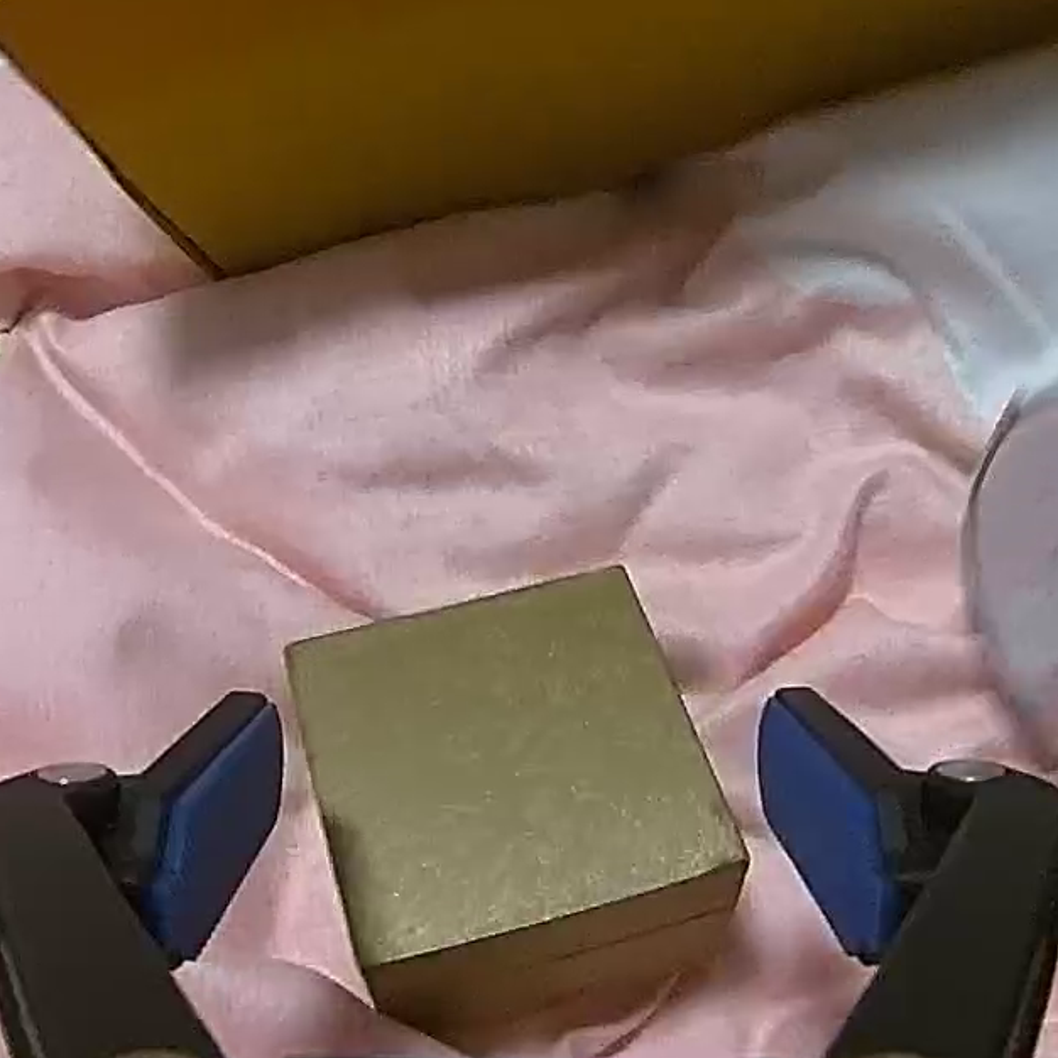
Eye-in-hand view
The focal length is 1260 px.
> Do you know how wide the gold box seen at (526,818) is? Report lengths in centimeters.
5.7 cm
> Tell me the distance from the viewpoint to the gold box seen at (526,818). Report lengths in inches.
7.0 in
